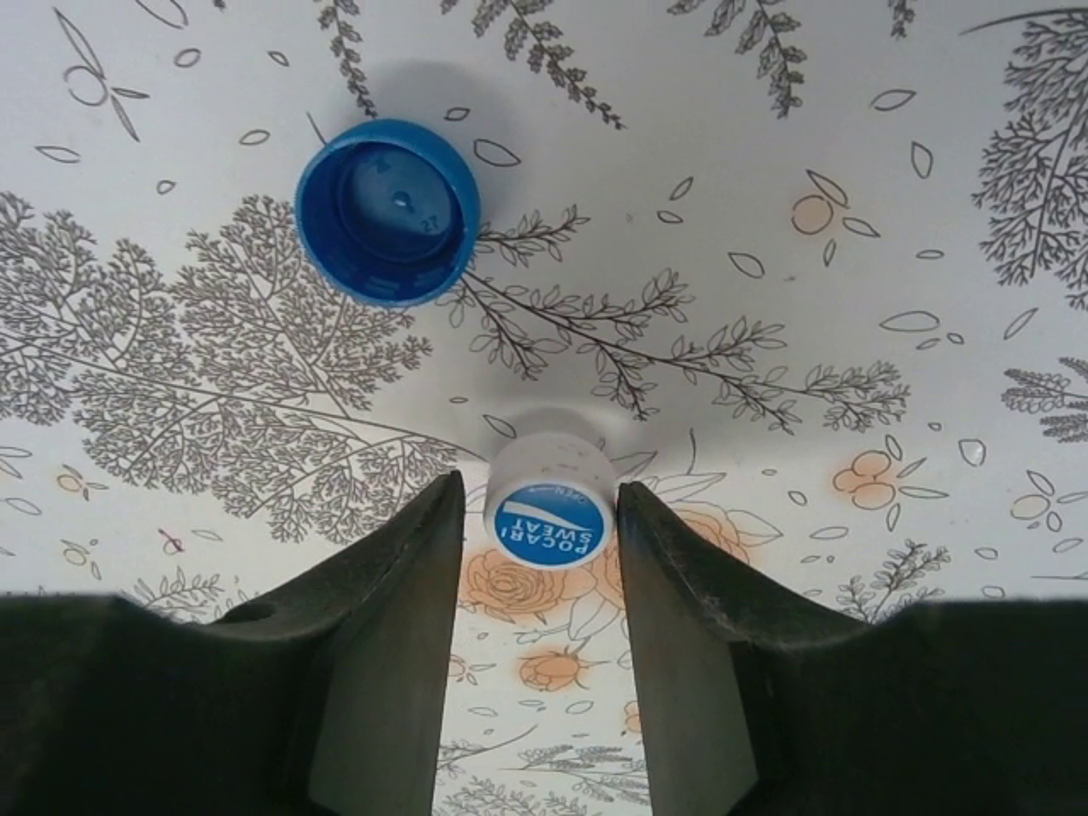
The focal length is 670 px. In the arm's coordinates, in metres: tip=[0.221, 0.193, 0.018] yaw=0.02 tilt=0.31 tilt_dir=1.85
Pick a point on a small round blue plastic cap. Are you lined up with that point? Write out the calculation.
Small round blue plastic cap: at (386, 199)
Spot straight below the gripper: (539, 491)
Gap right in the image: about -0.030 m
Gap up in the image: about 0.063 m
Image right, in the arm's axes = (cos(yaw), sin(yaw)) = (cos(0.02), sin(0.02)) = (1.000, 0.020)
Image up, in the arm's axes = (-sin(yaw), cos(yaw)) = (-0.020, 1.000)
Move = gap right * image right + gap up * image up = -0.030 * (1.000, 0.020) + 0.063 * (-0.020, 1.000) = (-0.031, 0.062) m
Goal = tip + move = (0.221, 0.193) + (-0.031, 0.062) = (0.190, 0.255) m
Distance to move = sqrt((-0.031)^2 + 0.062^2) = 0.069 m
Lined up (within 0.02 m)? 0.069 >= 0.02, so no
